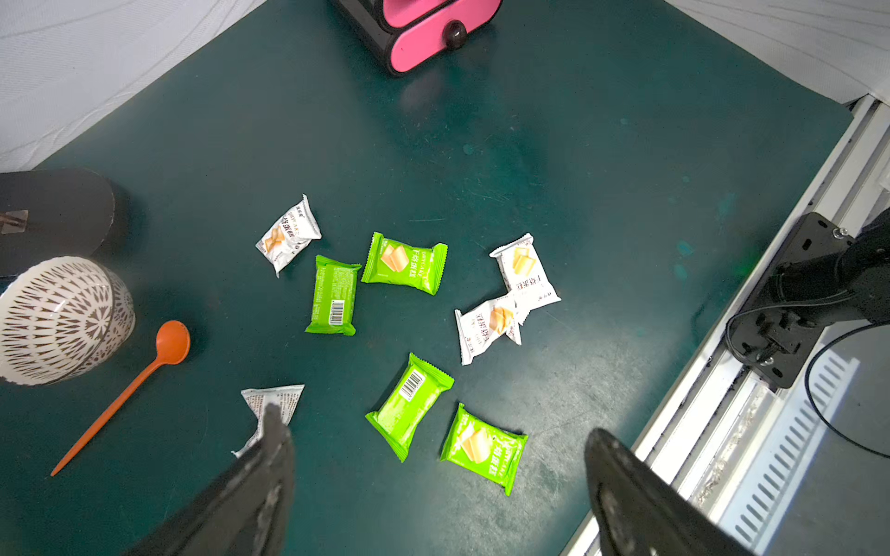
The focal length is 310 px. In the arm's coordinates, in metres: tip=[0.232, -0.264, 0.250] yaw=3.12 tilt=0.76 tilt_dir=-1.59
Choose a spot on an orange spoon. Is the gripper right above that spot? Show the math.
Orange spoon: at (121, 400)
Going straight down, the gripper lands at: (441, 391)
Error right in the picture ≈ -0.326 m
Error up in the picture ≈ -0.008 m
Picture right, in the arm's axes = (cos(yaw), sin(yaw)) = (cos(3.12), sin(3.12)) = (-1.000, 0.022)
Picture up, in the arm's axes = (-sin(yaw), cos(yaw)) = (-0.022, -1.000)
Move = error right × picture right + error up × picture up = -0.326 × (-1.000, 0.022) + (-0.008) × (-0.022, -1.000) = (0.326, 0.001) m
Goal = tip + move = (0.232, -0.264) + (0.326, 0.001) = (0.558, -0.263) m
Distance to move = √(0.326² + 0.001²) = 0.326 m
Lined up (within 0.02 m)? 0.326 ≥ 0.02, so no
